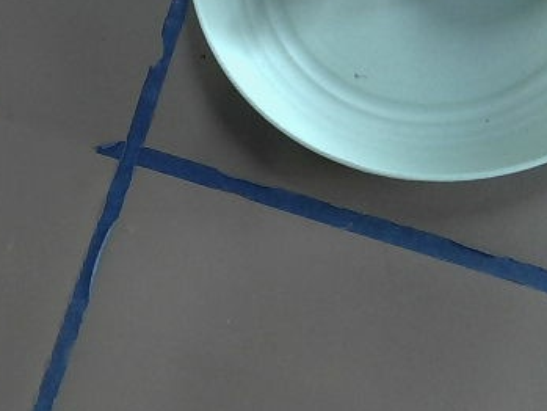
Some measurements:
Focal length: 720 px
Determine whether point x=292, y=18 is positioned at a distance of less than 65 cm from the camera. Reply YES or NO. YES
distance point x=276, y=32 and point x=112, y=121 95 mm
